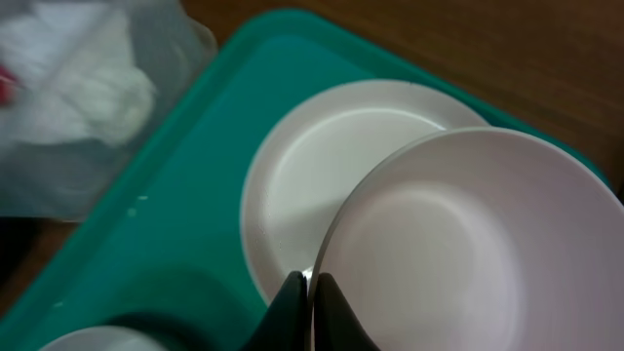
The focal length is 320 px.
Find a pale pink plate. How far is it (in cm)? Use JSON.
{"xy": [312, 175], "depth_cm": 22.6}
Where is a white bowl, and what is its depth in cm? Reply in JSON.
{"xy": [468, 254], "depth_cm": 13.8}
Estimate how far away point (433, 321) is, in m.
0.132
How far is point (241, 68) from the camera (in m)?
0.260
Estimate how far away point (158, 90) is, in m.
0.245
